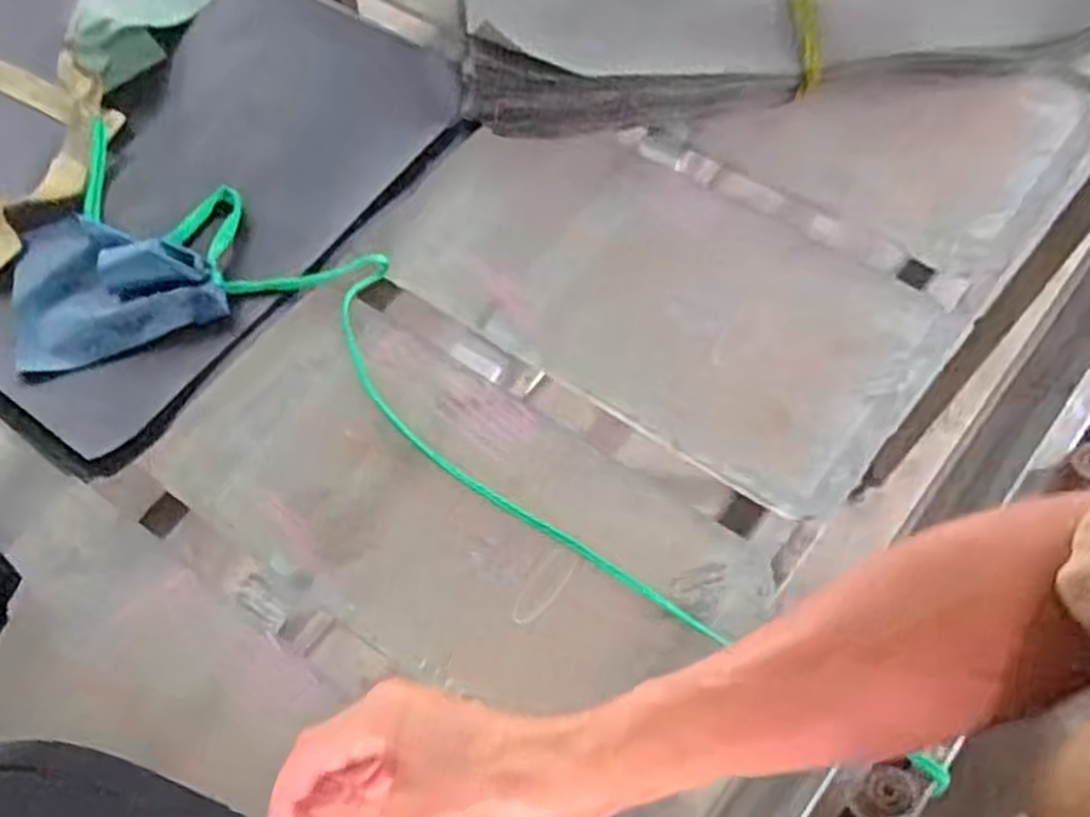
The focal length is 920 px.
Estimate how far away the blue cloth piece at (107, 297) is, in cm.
67.7
